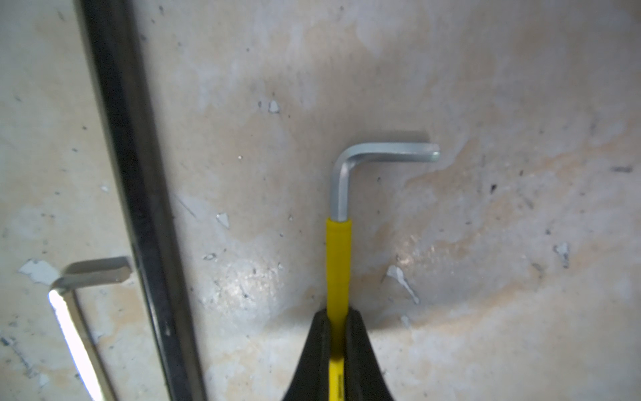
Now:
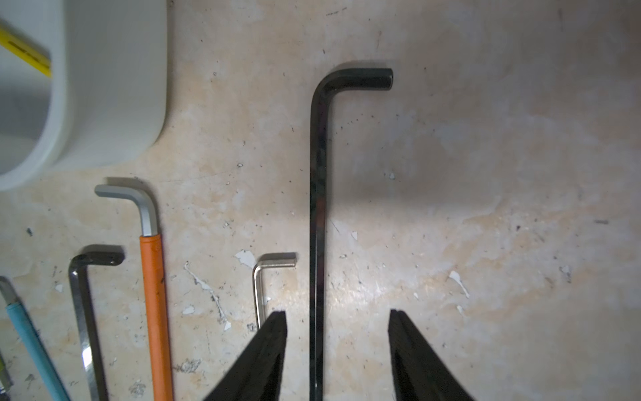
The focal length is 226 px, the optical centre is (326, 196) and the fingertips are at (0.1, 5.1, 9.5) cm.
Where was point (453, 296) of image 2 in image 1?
[394, 303]
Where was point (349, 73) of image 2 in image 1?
out of view
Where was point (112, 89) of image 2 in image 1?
out of view
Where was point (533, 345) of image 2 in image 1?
[513, 360]
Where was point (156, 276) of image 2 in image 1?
out of view
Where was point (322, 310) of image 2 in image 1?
[193, 341]
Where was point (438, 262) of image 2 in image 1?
[369, 254]
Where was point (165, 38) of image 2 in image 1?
out of view
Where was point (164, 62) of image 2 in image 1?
out of view
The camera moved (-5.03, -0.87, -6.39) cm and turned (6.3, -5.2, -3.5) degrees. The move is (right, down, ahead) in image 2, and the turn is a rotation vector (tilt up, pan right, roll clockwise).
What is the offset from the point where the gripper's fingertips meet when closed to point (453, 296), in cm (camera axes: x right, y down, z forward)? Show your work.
Match in image 1: (394, 303)
Lens distortion: small
Corrected for the turn = (394, 303) rotated by (-6.3, 5.2, 3.5) degrees = (414, 345)
Shift in y = 345 - 296 = 49 px
Pixels from centre = 345 - 196 = 149 px
Depth = (focal length × move down - pixels from centre × move ahead) / shift = (226 × (-0.87) - 149 × (-6.39)) / 49 = (-196.62 - (-952.11)) / 49 = 755.49 / 49 = 15.4 cm
Right of the camera ≈ 8.6 cm
Down from the camera ≈ 6.4 cm
Offset = (right, down, depth) - fingertips = (8.6, 6.4, 15.4) - (0.1, 5.1, 9.5) = (8.5, 1.3, 5.9) cm
Would the fingertips close on that exact spot? no
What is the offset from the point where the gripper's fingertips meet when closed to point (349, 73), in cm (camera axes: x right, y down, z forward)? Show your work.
Match in image 1: out of view, so can't triangulate
Depth ≈ 12.8 cm
Right of the camera ≈ 1.3 cm
Down from the camera ≈ -6.5 cm
Offset = (right, down, depth) - fingertips = (1.3, -6.5, 12.8) - (0.1, 5.1, 9.5) = (1.2, -11.6, 3.3) cm
Would the fingertips close on that exact spot? no
